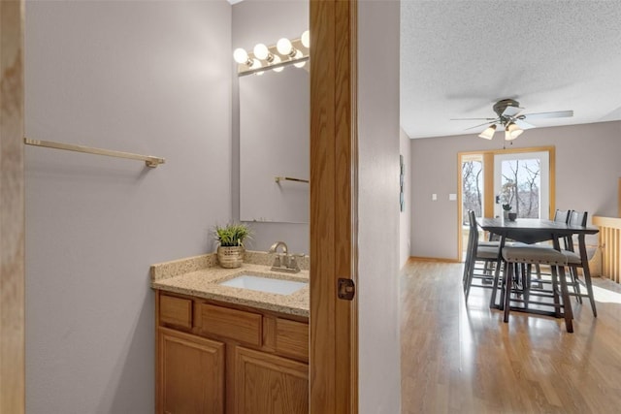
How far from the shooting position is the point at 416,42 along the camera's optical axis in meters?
2.46

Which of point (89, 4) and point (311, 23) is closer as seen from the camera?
point (311, 23)

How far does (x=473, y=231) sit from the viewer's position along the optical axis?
371 cm

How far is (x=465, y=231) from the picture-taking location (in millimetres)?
6191

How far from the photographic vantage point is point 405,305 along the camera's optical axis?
3439 mm

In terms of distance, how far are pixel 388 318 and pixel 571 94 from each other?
3.79m

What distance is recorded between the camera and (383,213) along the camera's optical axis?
122 cm

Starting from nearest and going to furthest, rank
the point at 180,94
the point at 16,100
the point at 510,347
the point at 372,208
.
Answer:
the point at 16,100
the point at 372,208
the point at 180,94
the point at 510,347

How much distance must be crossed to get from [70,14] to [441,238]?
5.77 meters

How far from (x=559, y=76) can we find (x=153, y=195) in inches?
144

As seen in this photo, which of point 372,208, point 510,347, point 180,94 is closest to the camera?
point 372,208

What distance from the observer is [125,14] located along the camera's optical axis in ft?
4.64

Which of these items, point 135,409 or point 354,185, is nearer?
point 354,185

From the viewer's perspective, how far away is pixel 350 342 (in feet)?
2.78

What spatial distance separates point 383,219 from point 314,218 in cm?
44

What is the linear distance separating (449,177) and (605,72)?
113 inches

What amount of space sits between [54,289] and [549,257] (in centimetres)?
353

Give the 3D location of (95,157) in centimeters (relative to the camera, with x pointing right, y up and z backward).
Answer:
(-88, 20, -130)

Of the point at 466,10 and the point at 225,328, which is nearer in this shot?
the point at 225,328

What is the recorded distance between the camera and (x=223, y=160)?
6.40 ft

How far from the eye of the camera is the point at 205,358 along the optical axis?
1.38 metres

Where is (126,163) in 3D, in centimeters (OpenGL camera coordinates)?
(-82, 19, -142)

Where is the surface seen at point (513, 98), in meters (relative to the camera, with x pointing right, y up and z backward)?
(2.34, 1.25, -3.66)
